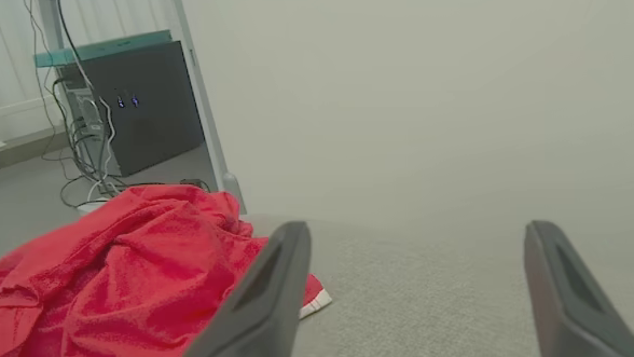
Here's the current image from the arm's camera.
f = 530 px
Question: What's the z-distance of the surface at (x=495, y=228) from the camera?
Answer: Roughly 767 mm.

Question: Straight-line distance, the surface at (x=548, y=245) to the surface at (x=225, y=230)?
Answer: Close to 383 mm.

Question: I need to know which is nearer the camera, the surface at (x=425, y=53) or the surface at (x=225, y=230).
Answer: Going with the surface at (x=225, y=230).

Question: Could you figure out which of the surface at (x=548, y=245) and the surface at (x=445, y=296) is farther away?
Answer: The surface at (x=445, y=296) is the farther one.

